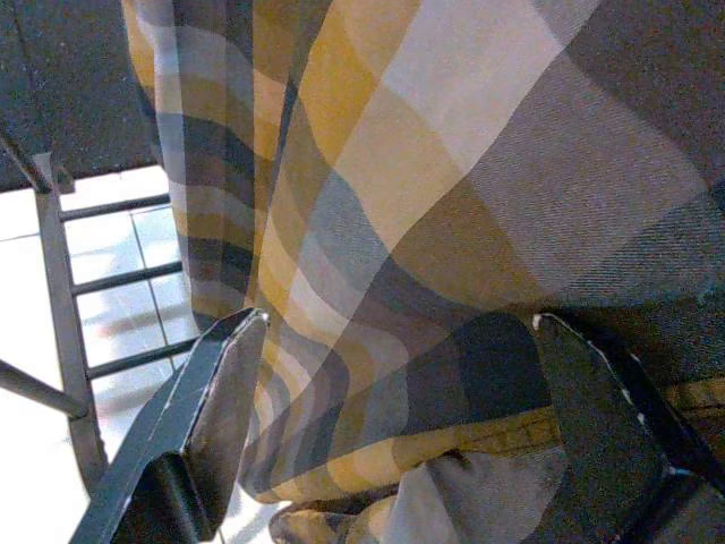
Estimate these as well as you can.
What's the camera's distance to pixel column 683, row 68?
approximately 0.068 meters
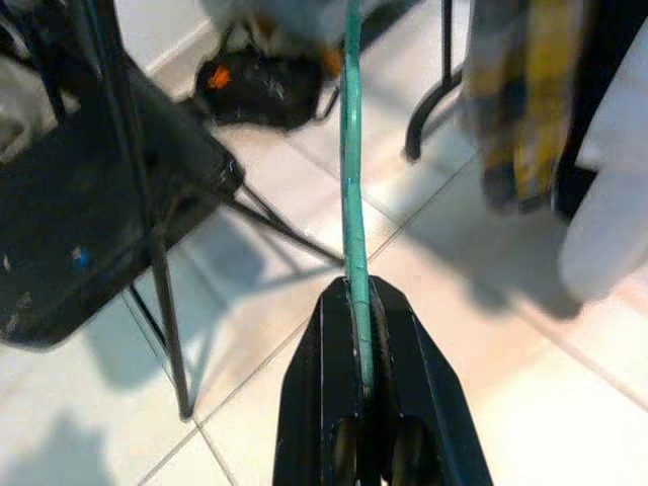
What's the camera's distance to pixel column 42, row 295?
approximately 0.519 meters
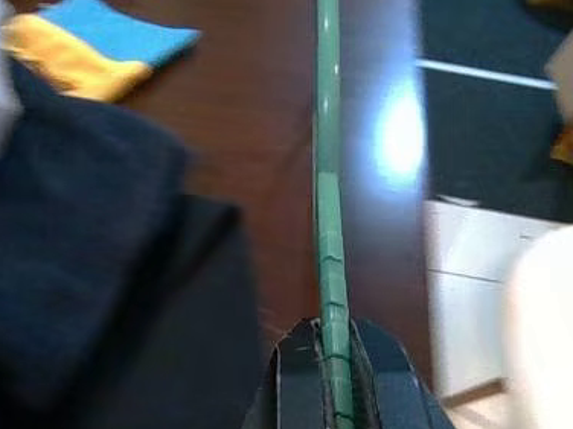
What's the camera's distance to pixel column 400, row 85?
approximately 0.357 meters
